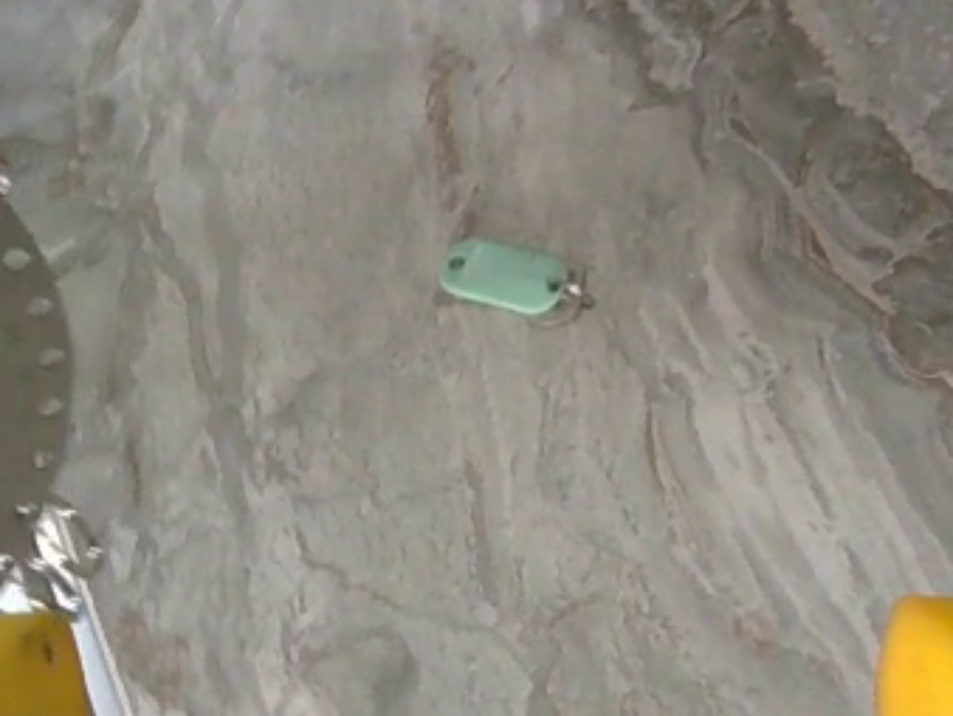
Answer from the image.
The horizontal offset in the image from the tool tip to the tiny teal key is 0.6 centimeters right.
